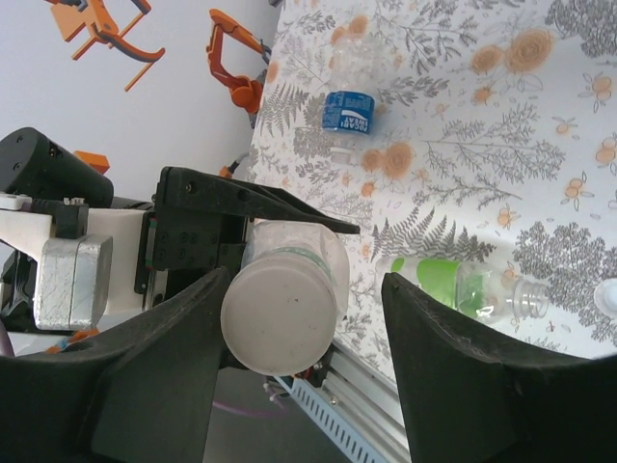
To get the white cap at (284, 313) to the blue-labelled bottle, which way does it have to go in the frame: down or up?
up
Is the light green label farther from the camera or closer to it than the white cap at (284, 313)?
farther
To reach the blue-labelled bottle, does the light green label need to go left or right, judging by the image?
left
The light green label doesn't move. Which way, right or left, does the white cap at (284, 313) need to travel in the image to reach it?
right
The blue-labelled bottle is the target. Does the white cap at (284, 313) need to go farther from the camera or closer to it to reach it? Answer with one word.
farther
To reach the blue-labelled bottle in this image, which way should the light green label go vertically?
up
